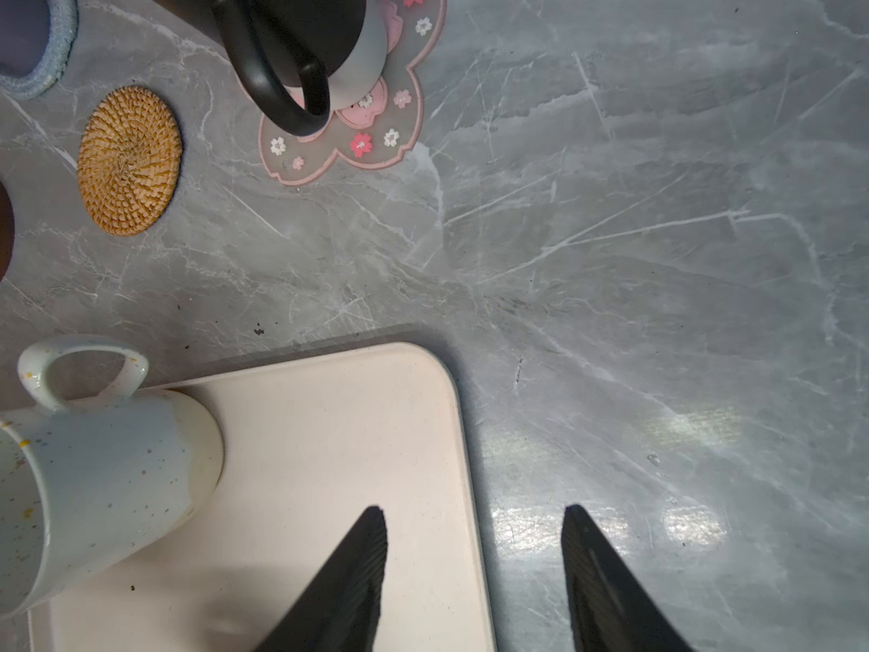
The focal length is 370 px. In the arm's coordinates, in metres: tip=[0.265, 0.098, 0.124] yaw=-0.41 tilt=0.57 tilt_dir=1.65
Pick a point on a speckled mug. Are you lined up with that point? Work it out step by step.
Speckled mug: at (89, 474)
Going straight down, the gripper lands at: (527, 418)
Error right in the image ~ -0.199 m
Error up in the image ~ -0.019 m
Image right, in the arm's axes = (cos(yaw), sin(yaw)) = (cos(-0.41), sin(-0.41)) = (0.917, -0.399)
Image up, in the arm's axes = (-sin(yaw), cos(yaw)) = (0.399, 0.917)
Move = error right * image right + error up * image up = -0.199 * (0.917, -0.399) + (-0.019) * (0.399, 0.917) = (-0.190, 0.062) m
New position = tip + move = (0.265, 0.098) + (-0.190, 0.062) = (0.075, 0.160) m
Length of the move = sqrt((-0.190)**2 + 0.062**2) = 0.200 m
Lined up (within 0.02 m)? 0.200 >= 0.02, so no
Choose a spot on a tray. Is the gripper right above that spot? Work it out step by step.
Tray: at (342, 433)
Going straight down, the gripper lands at: (527, 418)
Error right in the image ~ -0.115 m
Error up in the image ~ -0.015 m
Image right, in the arm's axes = (cos(yaw), sin(yaw)) = (cos(-0.41), sin(-0.41)) = (0.917, -0.399)
Image up, in the arm's axes = (-sin(yaw), cos(yaw)) = (0.399, 0.917)
Move = error right * image right + error up * image up = -0.115 * (0.917, -0.399) + (-0.015) * (0.399, 0.917) = (-0.111, 0.032) m
New position = tip + move = (0.265, 0.098) + (-0.111, 0.032) = (0.154, 0.130) m
Length of the move = sqrt((-0.111)**2 + 0.032**2) = 0.116 m
Lined up (within 0.02 m)? 0.116 >= 0.02, so no
